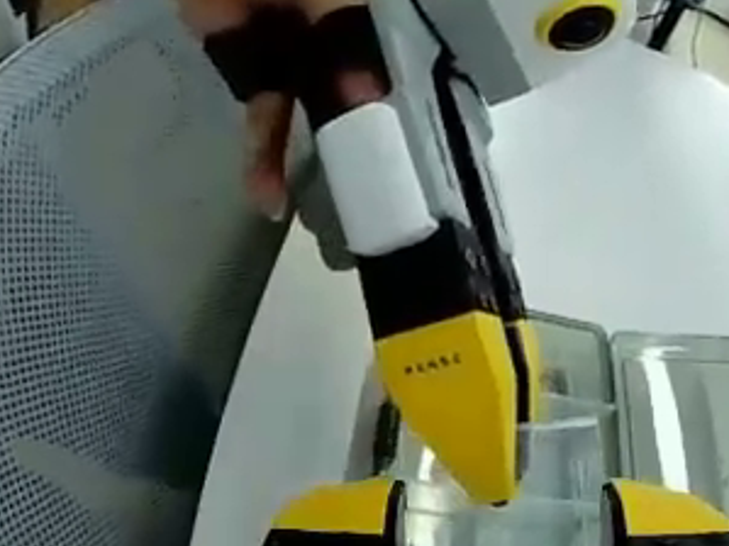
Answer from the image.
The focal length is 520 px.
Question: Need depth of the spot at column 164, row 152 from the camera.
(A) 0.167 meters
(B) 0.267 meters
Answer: (B) 0.267 meters

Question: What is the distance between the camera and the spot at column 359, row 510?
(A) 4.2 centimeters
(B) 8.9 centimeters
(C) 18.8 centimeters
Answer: (B) 8.9 centimeters

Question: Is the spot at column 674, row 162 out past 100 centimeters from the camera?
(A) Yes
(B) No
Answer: (B) No

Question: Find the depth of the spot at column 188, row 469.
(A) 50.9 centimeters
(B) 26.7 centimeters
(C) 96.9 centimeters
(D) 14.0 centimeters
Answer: (B) 26.7 centimeters

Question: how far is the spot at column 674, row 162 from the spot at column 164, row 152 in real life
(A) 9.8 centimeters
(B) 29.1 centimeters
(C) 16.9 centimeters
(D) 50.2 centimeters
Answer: (D) 50.2 centimeters

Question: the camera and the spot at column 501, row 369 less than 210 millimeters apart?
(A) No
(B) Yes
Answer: (B) Yes

